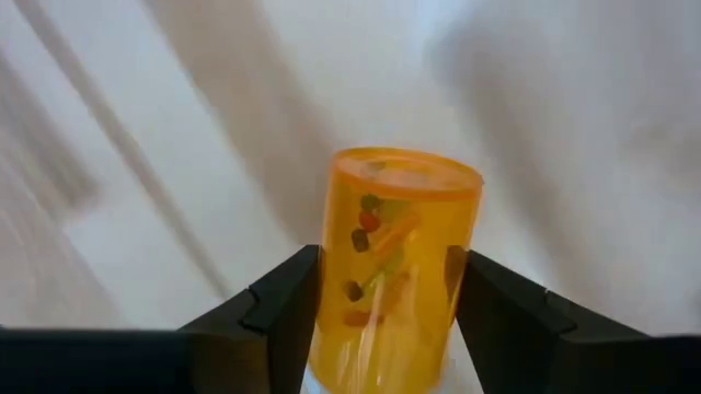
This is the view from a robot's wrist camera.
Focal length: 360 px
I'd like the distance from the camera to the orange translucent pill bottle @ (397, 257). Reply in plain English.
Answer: 8.2 centimetres or so.
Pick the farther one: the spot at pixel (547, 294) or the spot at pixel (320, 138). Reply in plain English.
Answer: That would be the spot at pixel (320, 138).
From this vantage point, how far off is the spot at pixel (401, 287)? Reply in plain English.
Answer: About 8.4 centimetres from the camera.
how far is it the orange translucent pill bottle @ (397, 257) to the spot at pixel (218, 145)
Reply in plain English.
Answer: Just about 9.7 centimetres.
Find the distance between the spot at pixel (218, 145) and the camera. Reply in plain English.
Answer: Roughly 14.5 centimetres from the viewpoint.
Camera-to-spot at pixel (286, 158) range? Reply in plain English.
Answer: It's roughly 14.6 centimetres from the lens.
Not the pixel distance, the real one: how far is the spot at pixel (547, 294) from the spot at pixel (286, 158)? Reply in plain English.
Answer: Approximately 10.6 centimetres.
